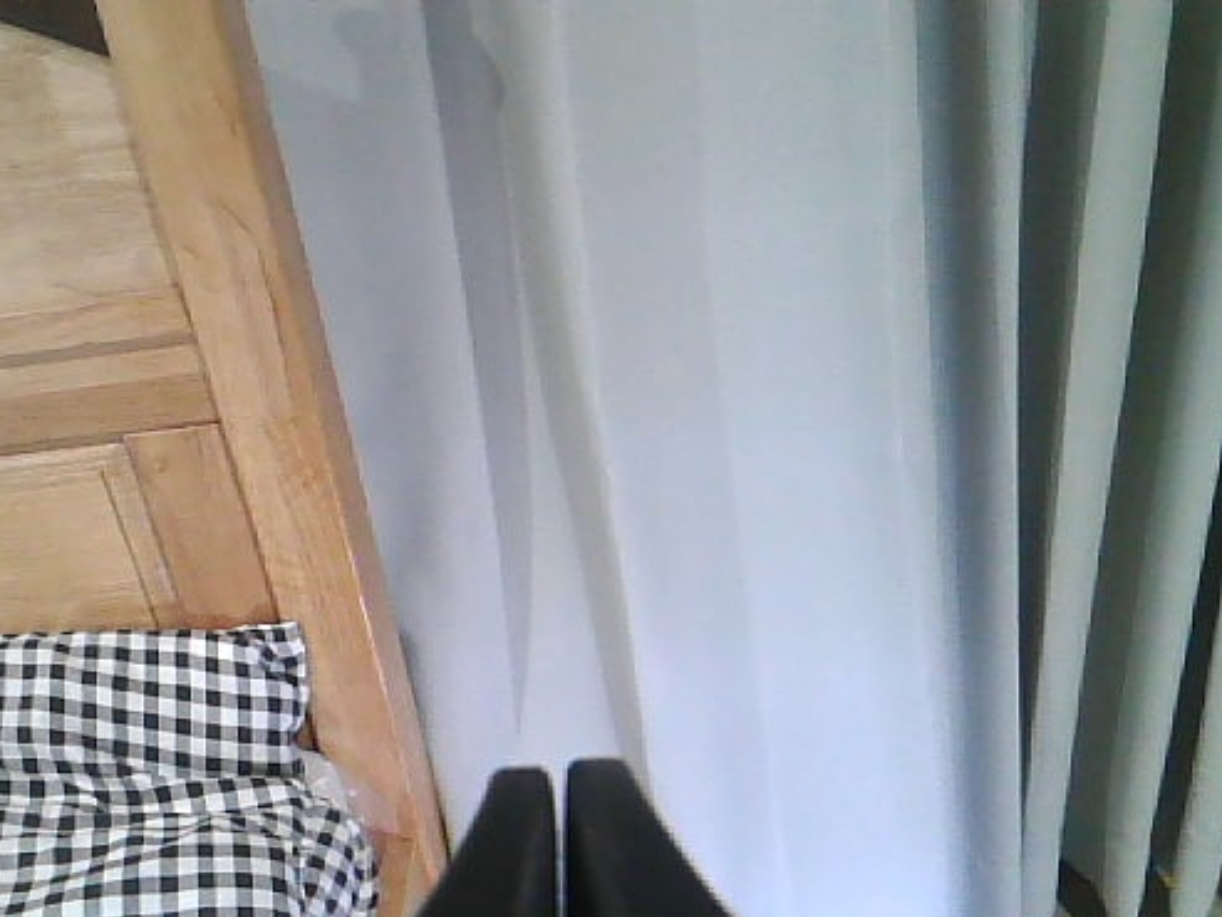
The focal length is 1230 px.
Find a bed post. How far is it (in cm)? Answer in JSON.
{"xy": [187, 73], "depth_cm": 67.0}
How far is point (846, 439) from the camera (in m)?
0.864
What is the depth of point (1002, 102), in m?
0.832
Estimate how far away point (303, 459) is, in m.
0.772
